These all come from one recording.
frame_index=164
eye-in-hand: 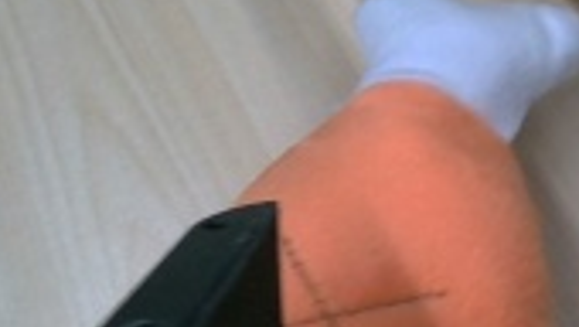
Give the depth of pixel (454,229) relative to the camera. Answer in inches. 4.9 inches
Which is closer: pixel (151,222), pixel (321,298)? Pixel (321,298)
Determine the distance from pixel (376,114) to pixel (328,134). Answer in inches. 0.4 inches
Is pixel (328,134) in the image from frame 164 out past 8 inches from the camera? No
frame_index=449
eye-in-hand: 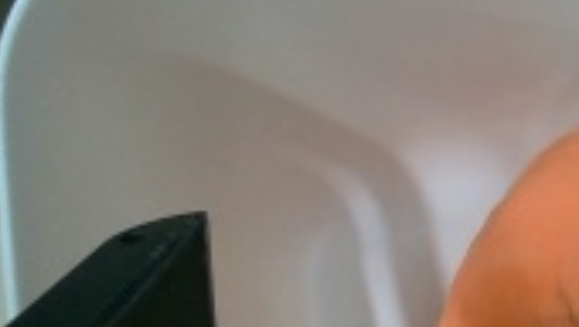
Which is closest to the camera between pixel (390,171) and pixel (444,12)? Pixel (444,12)
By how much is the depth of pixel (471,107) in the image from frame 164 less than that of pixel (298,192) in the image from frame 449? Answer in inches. 4.0 inches
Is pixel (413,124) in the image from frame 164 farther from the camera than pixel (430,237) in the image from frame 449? No
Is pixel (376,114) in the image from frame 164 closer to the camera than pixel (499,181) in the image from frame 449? Yes
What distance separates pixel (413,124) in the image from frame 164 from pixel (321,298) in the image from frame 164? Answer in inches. 1.5 inches
